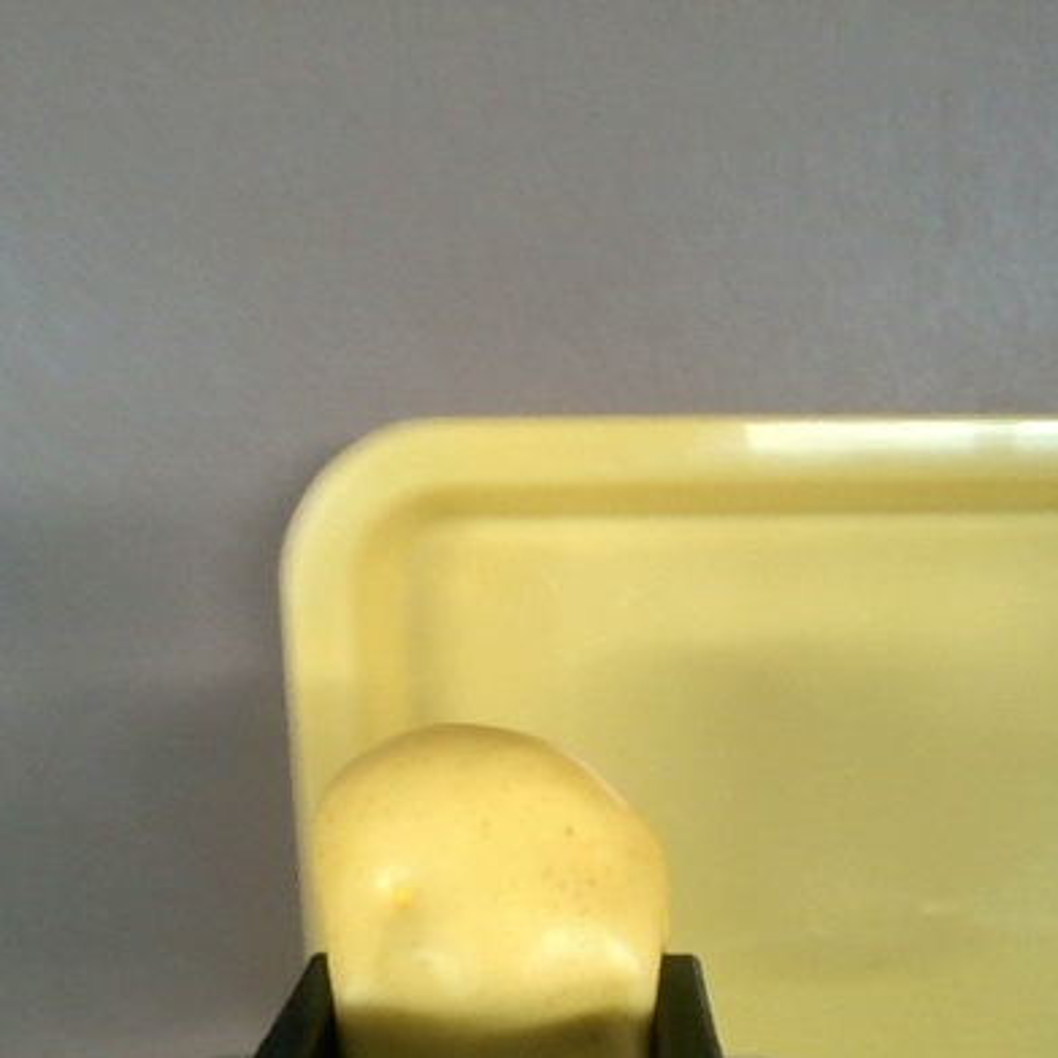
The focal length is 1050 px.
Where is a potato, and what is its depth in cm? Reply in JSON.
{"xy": [485, 907], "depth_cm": 14.1}
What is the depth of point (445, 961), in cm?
13.9
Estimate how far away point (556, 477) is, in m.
0.242
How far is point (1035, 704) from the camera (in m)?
0.282
